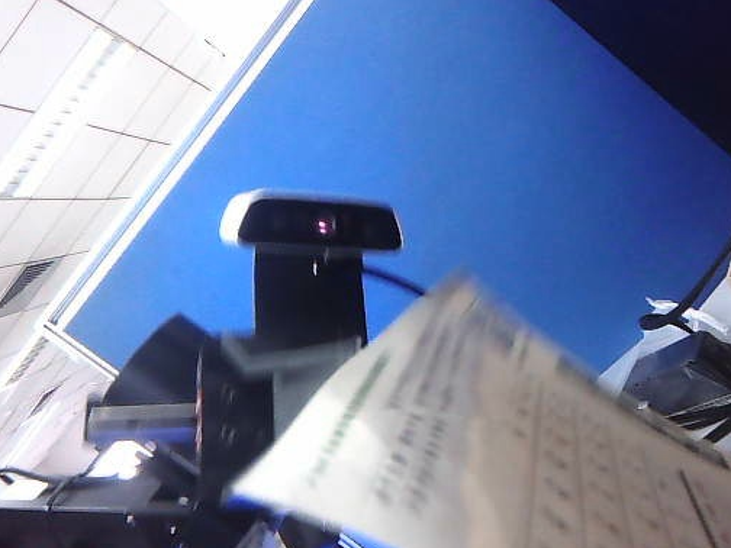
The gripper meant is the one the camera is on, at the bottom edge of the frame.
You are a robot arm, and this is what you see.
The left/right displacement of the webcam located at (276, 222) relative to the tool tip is 5 centimeters left.
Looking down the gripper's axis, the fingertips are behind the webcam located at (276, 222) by 18 centimeters.
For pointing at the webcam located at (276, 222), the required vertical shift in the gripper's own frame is down.
